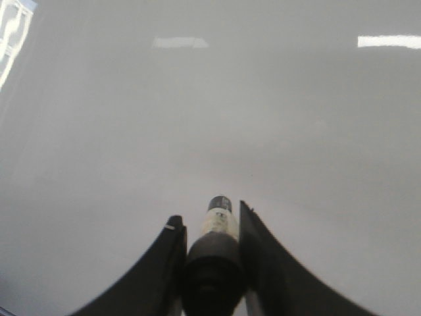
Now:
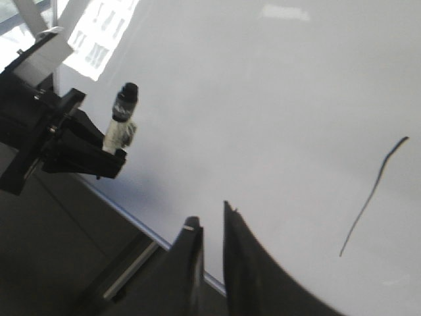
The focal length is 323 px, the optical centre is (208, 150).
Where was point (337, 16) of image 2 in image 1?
[161, 71]
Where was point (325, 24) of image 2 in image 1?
[152, 79]
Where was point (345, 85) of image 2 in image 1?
[184, 142]
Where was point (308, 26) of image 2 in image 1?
[136, 83]
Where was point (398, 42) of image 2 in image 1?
[221, 95]
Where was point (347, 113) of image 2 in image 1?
[193, 172]
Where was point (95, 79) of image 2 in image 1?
out of view
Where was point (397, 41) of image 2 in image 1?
[221, 94]
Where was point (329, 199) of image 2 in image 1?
hidden
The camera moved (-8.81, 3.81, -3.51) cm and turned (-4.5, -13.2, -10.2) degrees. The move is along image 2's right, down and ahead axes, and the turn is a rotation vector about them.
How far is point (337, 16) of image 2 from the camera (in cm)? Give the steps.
Match in image 1: (161, 71)
Lens distortion: small
With the camera's turn undone = (161, 71) rotated by (4.5, 13.2, 10.2) degrees = (253, 43)
Disparity in x = 253 - 337 = -84 px
Pixels from centre = 253 - 208 = 45 px
Depth = (focal length * move right - pixels from centre * move ahead) / disparity = (323 * (-8.81) - 45 * (-3.51)) / (-84) = (-2845.63 - (-157.95)) / (-84) = -2687.68 / (-84) = 32.0 cm
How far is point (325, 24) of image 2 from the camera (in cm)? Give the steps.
Match in image 1: (152, 79)
Lens distortion: small
With the camera's turn undone = (152, 79) rotated by (4.5, 13.2, 10.2) degrees = (242, 50)
Disparity in x = 242 - 325 = -83 px
Pixels from centre = 242 - 208 = 34 px
Depth = (focal length * move right - pixels from centre * move ahead) / disparity = (323 * (-8.81) - 34 * (-3.51)) / (-83) = (-2845.63 - (-119.34)) / (-83) = -2726.29 / (-83) = 32.8 cm
